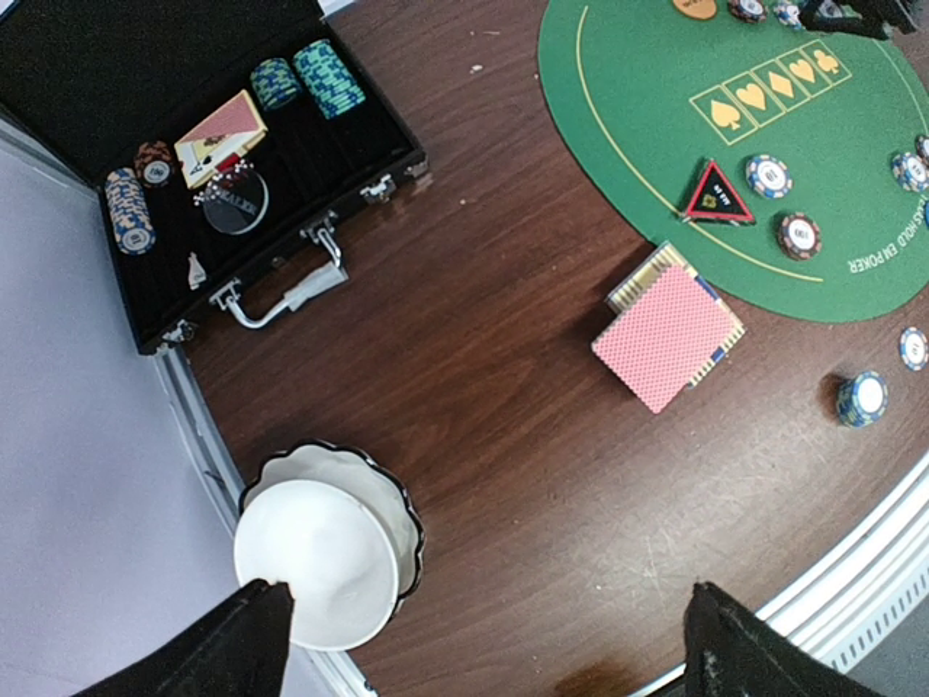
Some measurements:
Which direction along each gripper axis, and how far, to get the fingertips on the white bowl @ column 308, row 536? 112 mm to the left, 135 mm down, 155 mm forward
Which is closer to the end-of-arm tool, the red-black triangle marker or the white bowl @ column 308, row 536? the white bowl
